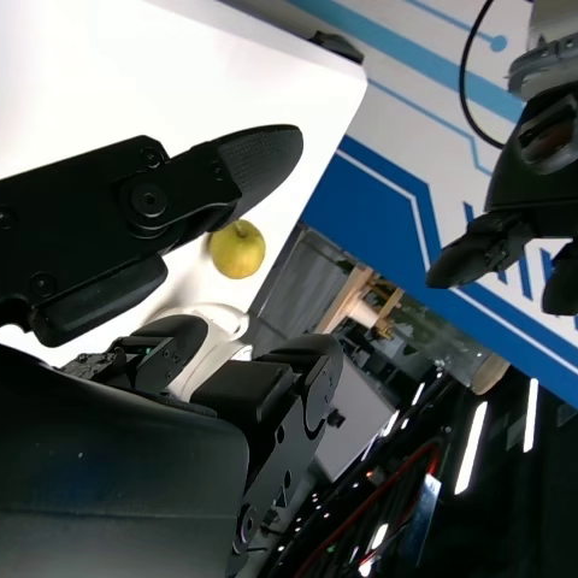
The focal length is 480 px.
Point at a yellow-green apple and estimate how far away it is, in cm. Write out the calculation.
Pixel: (237, 249)
Edges: (212, 264), (264, 238)
Span in the image = sqrt((264 - 212)**2 + (264 - 238)**2) = 58 px
True span ~ 6.1 cm
Depth = focal length * true span / span in the image = 480 * 6.1 / 58 = 50.5 cm
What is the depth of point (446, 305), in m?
1.14
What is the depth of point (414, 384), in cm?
493.9
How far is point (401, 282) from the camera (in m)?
1.20
